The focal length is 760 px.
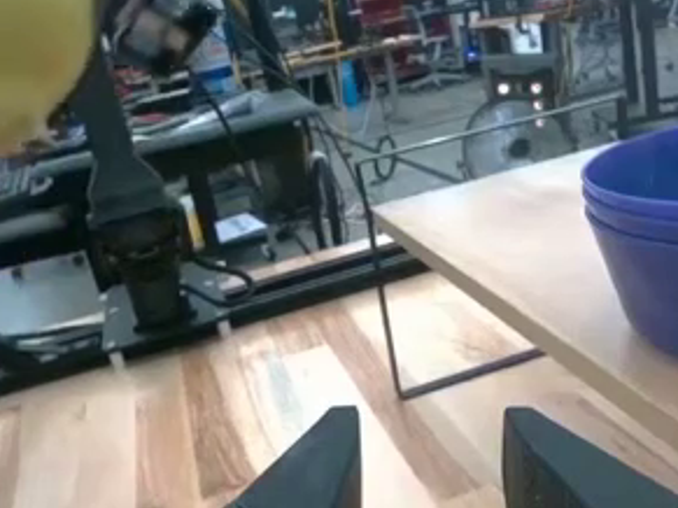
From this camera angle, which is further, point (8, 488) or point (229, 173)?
point (229, 173)

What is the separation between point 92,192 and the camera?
0.710 m

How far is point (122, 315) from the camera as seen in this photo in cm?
79.8

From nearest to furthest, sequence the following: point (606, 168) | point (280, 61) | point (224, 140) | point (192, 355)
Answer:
point (606, 168)
point (192, 355)
point (224, 140)
point (280, 61)

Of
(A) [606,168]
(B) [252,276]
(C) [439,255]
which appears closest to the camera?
(A) [606,168]

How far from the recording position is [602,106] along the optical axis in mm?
4323

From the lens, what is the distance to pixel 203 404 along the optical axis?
631 millimetres

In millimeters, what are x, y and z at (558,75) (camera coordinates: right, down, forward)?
(1230, -995, 4275)

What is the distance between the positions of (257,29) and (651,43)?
3221mm

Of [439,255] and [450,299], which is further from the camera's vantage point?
[450,299]

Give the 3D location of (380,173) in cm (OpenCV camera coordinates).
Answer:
(23.9, -45.1, 433.9)

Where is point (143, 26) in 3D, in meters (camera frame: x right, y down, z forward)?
(-0.109, -0.125, 0.430)

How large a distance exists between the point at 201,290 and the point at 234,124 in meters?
0.544

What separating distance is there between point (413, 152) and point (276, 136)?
10.164ft

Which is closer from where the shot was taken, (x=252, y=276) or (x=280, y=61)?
(x=252, y=276)

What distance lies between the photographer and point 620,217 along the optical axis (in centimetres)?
22.7

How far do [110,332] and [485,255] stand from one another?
50.0 cm

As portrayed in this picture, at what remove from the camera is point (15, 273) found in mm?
1270

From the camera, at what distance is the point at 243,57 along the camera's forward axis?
1717 mm

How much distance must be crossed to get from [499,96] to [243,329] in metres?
3.796

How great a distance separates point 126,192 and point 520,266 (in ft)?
1.531

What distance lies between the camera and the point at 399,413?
21.67 inches

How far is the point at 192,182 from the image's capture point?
129.8 centimetres
